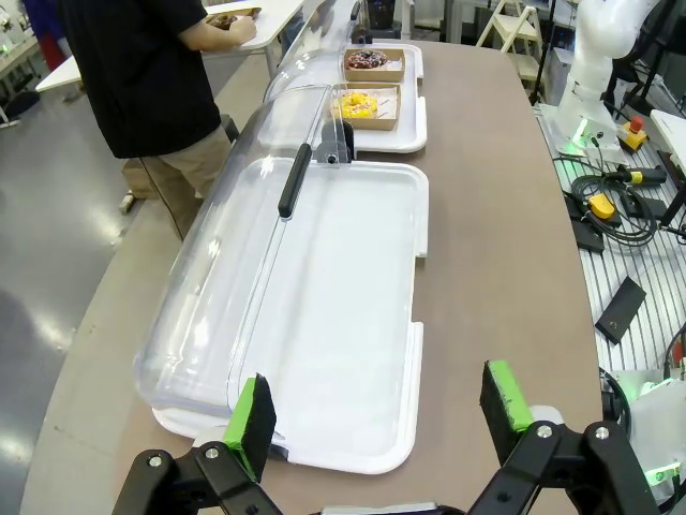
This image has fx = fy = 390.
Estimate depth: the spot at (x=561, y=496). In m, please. 0.335
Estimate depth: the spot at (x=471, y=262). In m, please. 0.526
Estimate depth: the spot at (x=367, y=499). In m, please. 0.358
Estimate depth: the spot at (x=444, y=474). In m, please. 0.368
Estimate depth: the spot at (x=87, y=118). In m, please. 2.705
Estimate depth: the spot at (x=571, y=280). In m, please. 0.497
